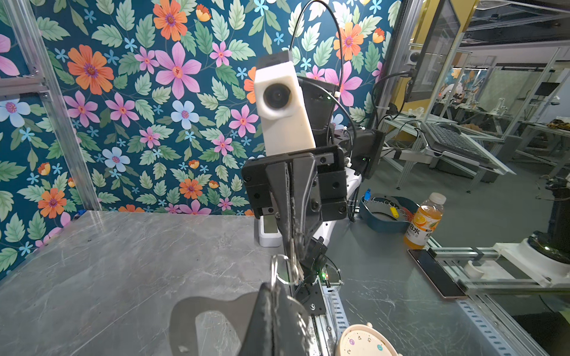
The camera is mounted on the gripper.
<question>What's the spatial distance between the surface at 181,189 and the surface at 222,182? Answer in cm. Round it. Use a full sentence.</question>
<answer>The straight-line distance between the surface at 181,189 and the surface at 222,182 is 16 centimetres.</answer>
<question>What's the spatial distance between the surface at 63,291 and the surface at 276,313? Answer in cm. Round it. Use a full sentence.</question>
<answer>The straight-line distance between the surface at 63,291 and the surface at 276,313 is 68 centimetres.</answer>
<question>What's the spatial distance between the surface at 189,192 and the surface at 378,334? Answer in cm. Round it. Use a full sentence.</question>
<answer>The straight-line distance between the surface at 189,192 and the surface at 378,334 is 72 centimetres.</answer>
<question>depth of the surface at 181,189
Answer in cm. Round it. Use a full sentence.</question>
<answer>The z-distance from the camera to the surface at 181,189 is 78 centimetres.</answer>
<question>More than 20 centimetres between the camera and the surface at 378,334? Yes or no?</question>
<answer>Yes</answer>
<question>Judging by depth only, is the surface at 130,226 nearer to the viewer than the surface at 63,291? Yes or no?</question>
<answer>No</answer>
<question>From this vantage point, how far off is the surface at 276,313? Answer in cm. Round it. Tell me briefly.</question>
<answer>The scene depth at the surface at 276,313 is 7 centimetres.</answer>
<question>Report the depth value at the surface at 189,192. Answer in cm. Round it. Use a full sentence.</question>
<answer>The range from the camera to the surface at 189,192 is 79 centimetres.</answer>
